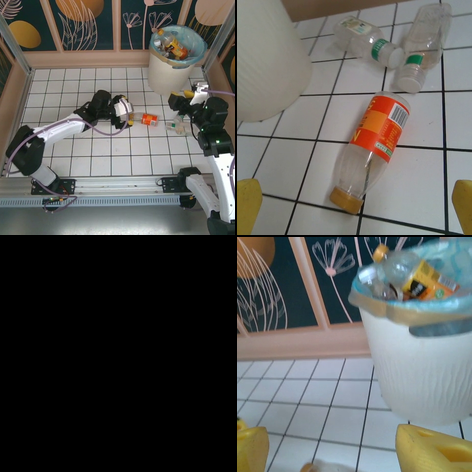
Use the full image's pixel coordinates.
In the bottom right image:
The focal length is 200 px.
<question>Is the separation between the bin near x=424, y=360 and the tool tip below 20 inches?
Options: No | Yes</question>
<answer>Yes</answer>
